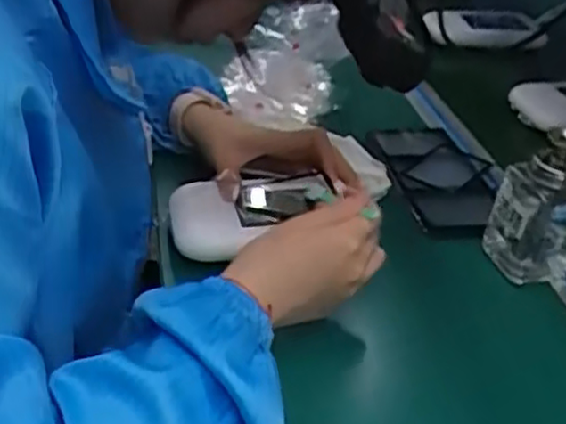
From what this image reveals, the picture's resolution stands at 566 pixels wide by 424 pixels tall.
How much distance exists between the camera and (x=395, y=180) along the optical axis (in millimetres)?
694

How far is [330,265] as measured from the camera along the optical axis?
0.456m

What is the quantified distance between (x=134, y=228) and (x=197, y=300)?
0.490 feet

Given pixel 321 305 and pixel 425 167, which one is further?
pixel 425 167

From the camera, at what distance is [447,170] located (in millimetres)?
752

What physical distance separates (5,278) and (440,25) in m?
0.772

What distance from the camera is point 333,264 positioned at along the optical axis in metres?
0.457

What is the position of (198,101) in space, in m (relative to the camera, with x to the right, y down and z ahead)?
(-0.085, -0.112, 0.705)

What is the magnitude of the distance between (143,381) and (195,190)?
0.261m

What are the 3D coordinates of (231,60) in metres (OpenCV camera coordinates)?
(-0.062, -0.182, 0.840)

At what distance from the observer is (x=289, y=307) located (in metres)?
0.463

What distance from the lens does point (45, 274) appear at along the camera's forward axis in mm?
438

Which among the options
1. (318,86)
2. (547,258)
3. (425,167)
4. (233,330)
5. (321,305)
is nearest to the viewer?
(233,330)

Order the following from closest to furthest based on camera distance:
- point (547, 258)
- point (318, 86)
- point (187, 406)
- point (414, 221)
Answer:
1. point (187, 406)
2. point (547, 258)
3. point (414, 221)
4. point (318, 86)

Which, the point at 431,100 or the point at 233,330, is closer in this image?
the point at 233,330

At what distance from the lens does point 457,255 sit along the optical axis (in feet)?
2.058

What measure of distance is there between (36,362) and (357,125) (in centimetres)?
65.2

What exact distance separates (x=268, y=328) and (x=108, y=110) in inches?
7.07

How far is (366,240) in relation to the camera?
481mm

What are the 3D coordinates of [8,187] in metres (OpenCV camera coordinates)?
(-0.118, -0.010, 0.295)

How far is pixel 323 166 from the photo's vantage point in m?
0.632

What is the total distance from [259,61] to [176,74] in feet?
0.466

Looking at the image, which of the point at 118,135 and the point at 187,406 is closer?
the point at 187,406
